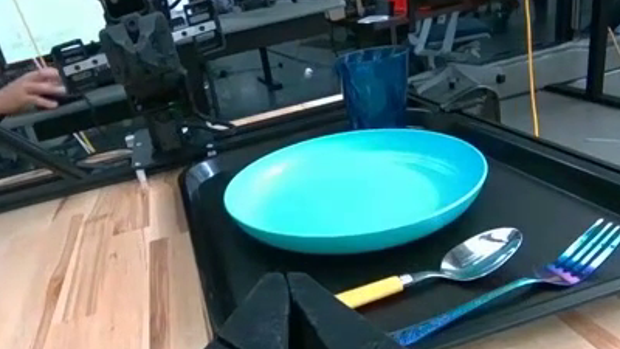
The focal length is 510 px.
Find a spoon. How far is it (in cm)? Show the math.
Pixel: (485, 252)
Edges: (365, 304), (521, 238)
Span in pixels = sqrt((521 - 365)^2 + (304 - 238)^2) = 169 px
Actual span: about 12.3 cm
Depth = focal length * actual span / span in pixels = 510 * 12.3 / 169 = 37.1 cm
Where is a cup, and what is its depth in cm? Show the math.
Pixel: (372, 69)
Edges: (343, 87), (406, 87)
Span in pixels = 406 - 343 = 63 px
Actual span: about 7.7 cm
Depth = focal length * actual span / span in pixels = 510 * 7.7 / 63 = 62.3 cm
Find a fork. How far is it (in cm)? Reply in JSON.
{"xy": [589, 252], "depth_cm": 35.5}
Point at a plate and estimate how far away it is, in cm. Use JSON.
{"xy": [354, 191], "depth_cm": 54.0}
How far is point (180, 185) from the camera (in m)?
0.63
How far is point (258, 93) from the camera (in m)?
4.04
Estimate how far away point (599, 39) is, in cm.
306.9
